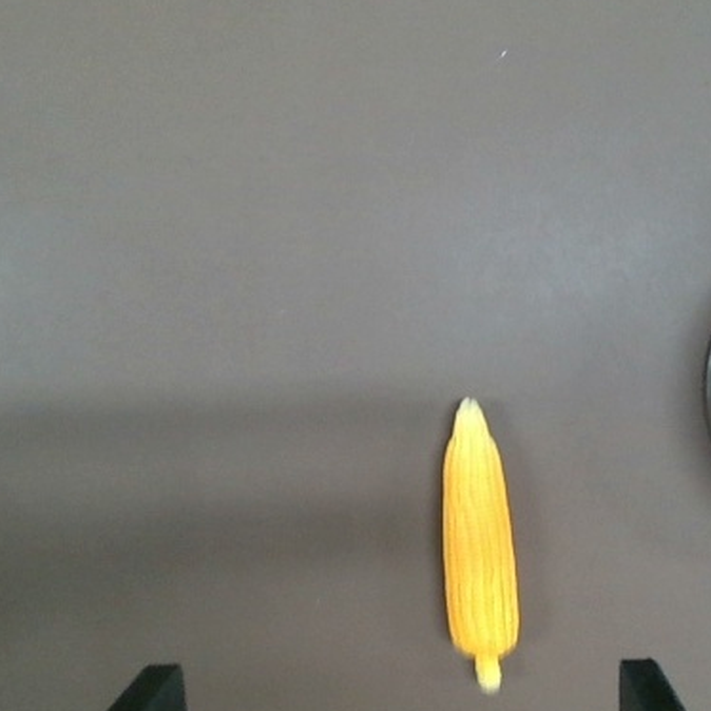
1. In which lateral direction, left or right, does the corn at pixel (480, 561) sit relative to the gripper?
Right
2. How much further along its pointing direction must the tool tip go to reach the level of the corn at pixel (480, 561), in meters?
About 0.332 meters
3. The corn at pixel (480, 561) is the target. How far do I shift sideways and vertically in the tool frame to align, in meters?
Right by 0.032 meters, then down by 0.087 meters
